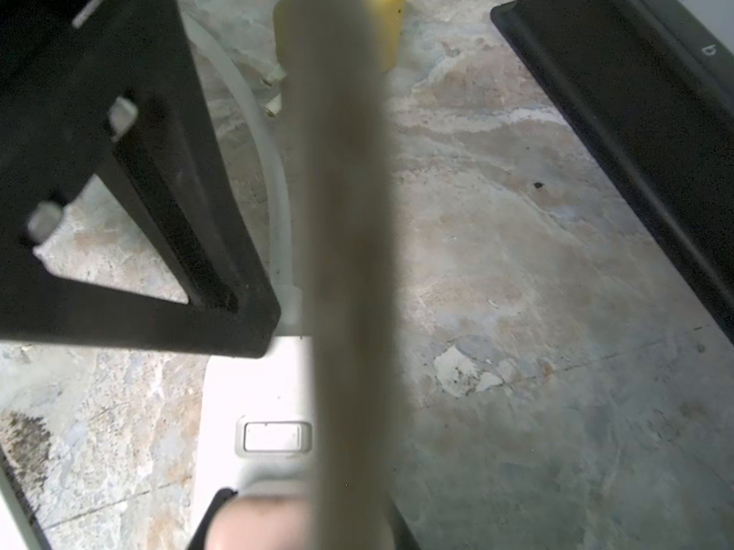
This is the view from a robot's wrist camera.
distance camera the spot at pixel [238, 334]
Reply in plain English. I'd say 4.3 inches.
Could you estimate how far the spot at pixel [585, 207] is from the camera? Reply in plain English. The depth is 6.6 inches.
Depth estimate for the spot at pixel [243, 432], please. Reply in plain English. Somewhere near 4.5 inches.
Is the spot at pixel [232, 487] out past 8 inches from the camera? no
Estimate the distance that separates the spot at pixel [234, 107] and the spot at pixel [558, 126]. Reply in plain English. Around 5.1 inches.
